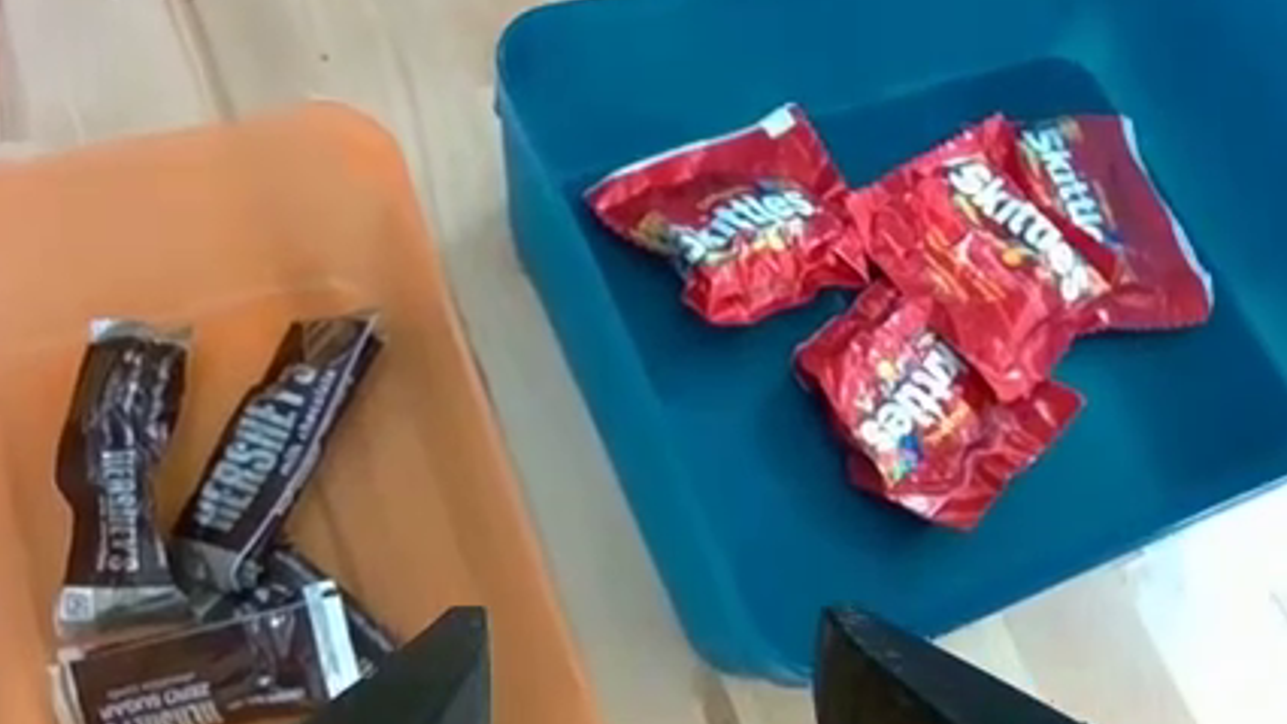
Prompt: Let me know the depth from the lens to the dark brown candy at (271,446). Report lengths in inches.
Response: About 10.2 inches

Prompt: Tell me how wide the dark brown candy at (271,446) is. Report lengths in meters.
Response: About 0.027 meters

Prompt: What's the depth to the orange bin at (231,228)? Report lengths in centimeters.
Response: About 26.1 centimeters

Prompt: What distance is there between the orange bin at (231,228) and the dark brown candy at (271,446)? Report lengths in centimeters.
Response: About 5.9 centimeters

